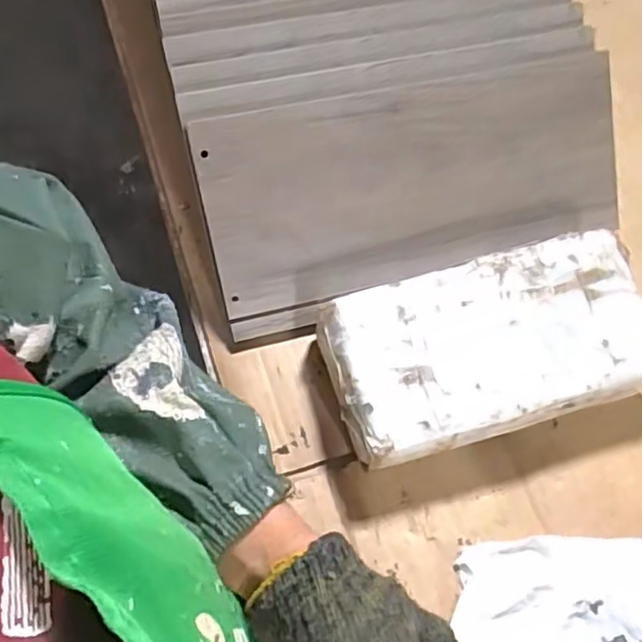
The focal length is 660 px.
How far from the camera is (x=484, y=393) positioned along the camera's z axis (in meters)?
0.391

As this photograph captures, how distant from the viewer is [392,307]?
1.340ft

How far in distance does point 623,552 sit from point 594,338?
13.0 centimetres

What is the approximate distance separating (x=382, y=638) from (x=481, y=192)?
0.983 feet

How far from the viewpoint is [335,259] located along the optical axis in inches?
17.66

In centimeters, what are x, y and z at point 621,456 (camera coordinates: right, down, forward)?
(20.3, 9.1, 44.3)

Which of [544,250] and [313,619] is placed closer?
[313,619]

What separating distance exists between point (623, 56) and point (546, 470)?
368 mm

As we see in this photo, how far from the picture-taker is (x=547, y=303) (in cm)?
41.3

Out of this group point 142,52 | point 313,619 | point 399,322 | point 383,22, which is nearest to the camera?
point 313,619

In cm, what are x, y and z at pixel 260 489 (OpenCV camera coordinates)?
(-2.9, 8.1, 31.4)

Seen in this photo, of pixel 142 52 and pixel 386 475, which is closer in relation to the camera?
pixel 386 475

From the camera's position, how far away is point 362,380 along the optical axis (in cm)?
39.2

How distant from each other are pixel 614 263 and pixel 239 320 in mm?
251

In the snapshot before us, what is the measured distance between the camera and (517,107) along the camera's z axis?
0.450 metres

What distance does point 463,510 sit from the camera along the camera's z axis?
1.381ft

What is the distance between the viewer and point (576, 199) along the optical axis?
1.555ft

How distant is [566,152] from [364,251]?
0.160m

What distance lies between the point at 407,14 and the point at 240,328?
0.244 m

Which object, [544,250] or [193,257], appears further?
[193,257]

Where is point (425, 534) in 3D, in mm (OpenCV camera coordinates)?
(66, 134, 413)

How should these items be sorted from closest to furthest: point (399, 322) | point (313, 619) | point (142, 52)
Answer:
point (313, 619), point (399, 322), point (142, 52)

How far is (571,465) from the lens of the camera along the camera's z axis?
1.436 ft
